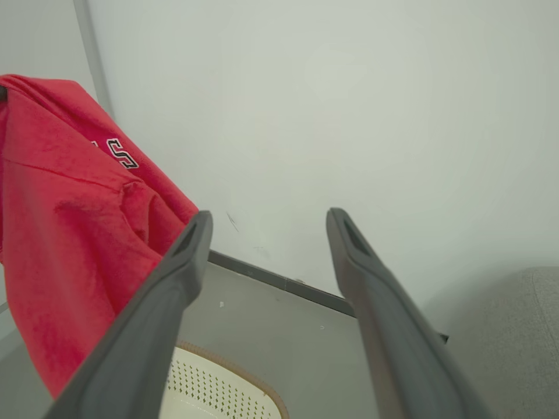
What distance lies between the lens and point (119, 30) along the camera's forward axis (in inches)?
21.97

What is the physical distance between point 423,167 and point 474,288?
0.25m

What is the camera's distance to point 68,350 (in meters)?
0.17

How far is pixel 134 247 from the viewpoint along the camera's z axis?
176mm

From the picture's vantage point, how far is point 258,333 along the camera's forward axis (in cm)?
67.9

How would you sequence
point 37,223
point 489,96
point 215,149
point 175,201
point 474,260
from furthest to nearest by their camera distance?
1. point 215,149
2. point 474,260
3. point 489,96
4. point 175,201
5. point 37,223

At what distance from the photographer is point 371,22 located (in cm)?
41.3

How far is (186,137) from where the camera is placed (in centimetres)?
63.2

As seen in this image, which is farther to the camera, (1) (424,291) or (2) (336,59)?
(1) (424,291)

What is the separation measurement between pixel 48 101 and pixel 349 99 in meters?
0.42

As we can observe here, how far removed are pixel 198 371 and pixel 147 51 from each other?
0.62 metres

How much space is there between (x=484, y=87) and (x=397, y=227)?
0.25 meters

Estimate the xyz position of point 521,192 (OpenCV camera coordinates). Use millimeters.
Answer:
(356, -25, 447)

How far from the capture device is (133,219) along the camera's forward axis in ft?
0.60

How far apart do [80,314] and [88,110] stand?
0.13m

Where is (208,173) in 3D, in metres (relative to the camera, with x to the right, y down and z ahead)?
(-0.165, -0.083, 0.658)

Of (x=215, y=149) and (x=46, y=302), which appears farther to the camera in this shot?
(x=215, y=149)

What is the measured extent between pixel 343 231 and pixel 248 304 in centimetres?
69.8

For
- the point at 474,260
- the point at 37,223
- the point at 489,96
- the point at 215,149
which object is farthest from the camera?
the point at 215,149

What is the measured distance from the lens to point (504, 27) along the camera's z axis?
0.37 metres

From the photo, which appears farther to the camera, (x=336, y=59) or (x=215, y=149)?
(x=215, y=149)

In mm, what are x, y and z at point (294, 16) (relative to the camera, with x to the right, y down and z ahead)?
(23, -299, 443)

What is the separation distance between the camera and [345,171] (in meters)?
0.54
